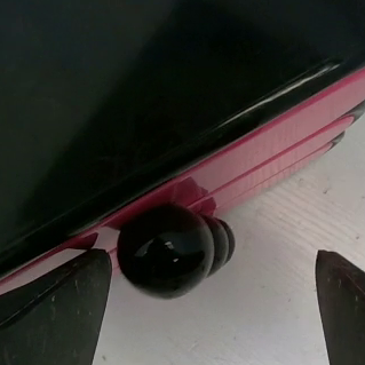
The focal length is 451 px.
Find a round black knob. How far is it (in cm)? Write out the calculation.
Position in the image: (164, 253)
Opposite edges: (117, 256), (215, 246)
Apparent span = √((215 − 117)² + (256 − 246)²) = 99 px
Real span ≈ 3.2 cm
Depth = focal length × real span / apparent span = 451 × 3.2 / 99 = 14.6 cm
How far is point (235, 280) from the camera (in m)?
0.292
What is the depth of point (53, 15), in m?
0.120
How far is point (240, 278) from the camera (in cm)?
29.2
